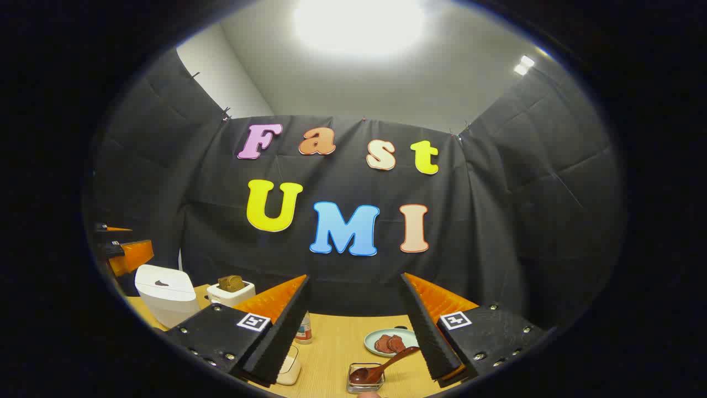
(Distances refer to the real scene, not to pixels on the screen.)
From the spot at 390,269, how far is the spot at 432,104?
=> 86.4 inches
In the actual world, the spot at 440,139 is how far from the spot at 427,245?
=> 37.1 inches
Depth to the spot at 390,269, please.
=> 33.6 inches
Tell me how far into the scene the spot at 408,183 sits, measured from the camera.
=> 40.6 inches
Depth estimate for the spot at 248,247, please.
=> 32.4 inches
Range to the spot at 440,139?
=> 48.3 inches
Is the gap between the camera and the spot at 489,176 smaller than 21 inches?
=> no
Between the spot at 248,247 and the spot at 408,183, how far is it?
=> 39.9 inches
